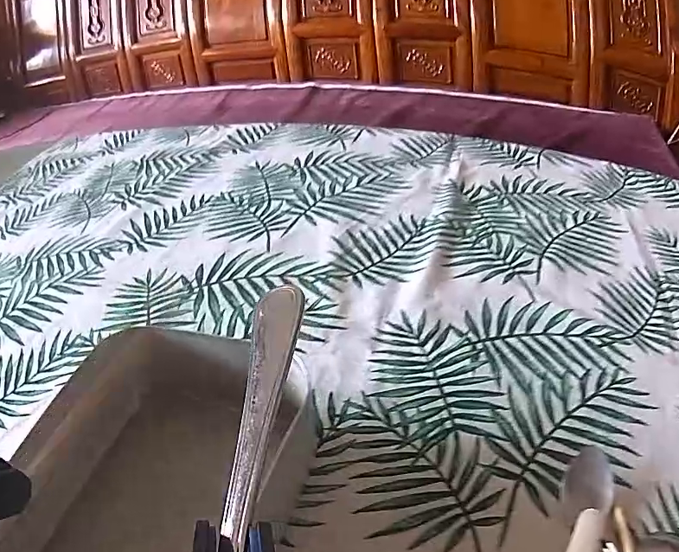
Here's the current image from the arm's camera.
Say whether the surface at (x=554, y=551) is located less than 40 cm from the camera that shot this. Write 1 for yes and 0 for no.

1

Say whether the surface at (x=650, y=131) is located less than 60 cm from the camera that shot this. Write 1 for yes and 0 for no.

0

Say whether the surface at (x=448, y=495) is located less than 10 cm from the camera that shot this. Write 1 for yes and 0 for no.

0

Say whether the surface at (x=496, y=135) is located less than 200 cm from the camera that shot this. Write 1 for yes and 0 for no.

1

